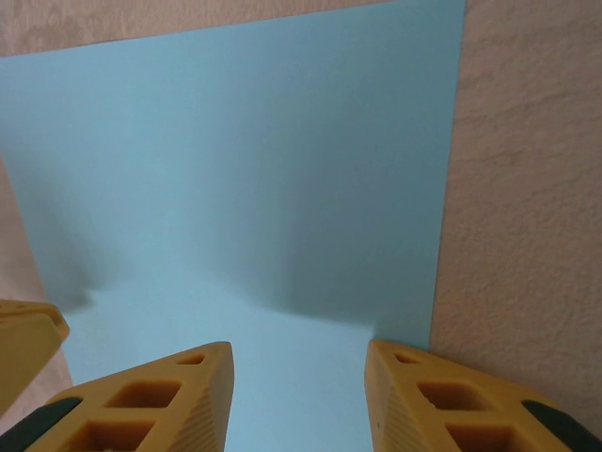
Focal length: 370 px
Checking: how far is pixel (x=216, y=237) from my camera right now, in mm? About 110 mm
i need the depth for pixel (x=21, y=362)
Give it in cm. About 13.3 cm
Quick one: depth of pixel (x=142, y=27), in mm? About 99 mm
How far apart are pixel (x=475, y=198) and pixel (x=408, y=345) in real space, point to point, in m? About 0.038 m
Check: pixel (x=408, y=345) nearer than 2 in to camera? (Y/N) N
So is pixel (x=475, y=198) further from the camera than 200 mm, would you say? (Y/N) N
